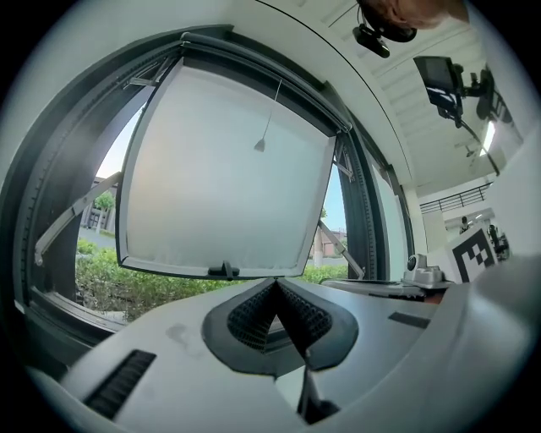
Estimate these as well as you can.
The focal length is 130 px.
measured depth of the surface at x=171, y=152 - 33 cm
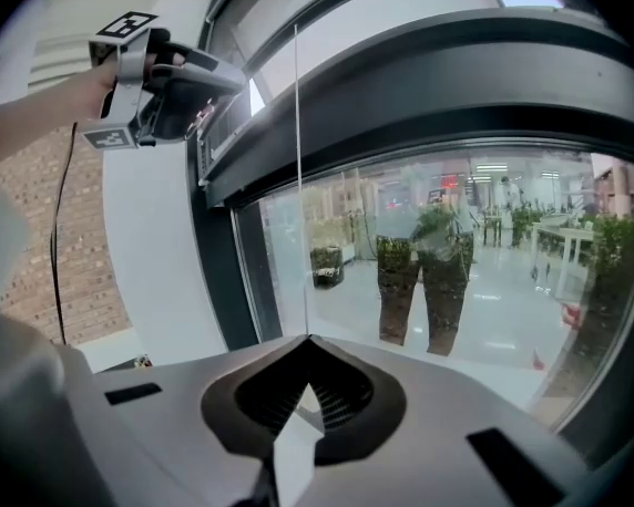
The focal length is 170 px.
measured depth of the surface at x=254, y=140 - 23 cm
